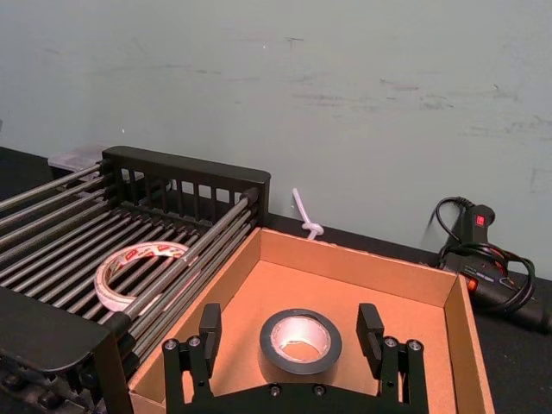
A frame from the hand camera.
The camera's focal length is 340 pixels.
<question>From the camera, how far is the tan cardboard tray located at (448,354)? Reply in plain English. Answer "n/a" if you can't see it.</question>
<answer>Close to 10.6 in.</answer>
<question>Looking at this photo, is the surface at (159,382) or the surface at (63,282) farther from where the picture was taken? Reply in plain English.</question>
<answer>I think the surface at (63,282).</answer>
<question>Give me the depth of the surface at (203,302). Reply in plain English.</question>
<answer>The camera is 10.2 in from the surface at (203,302).</answer>
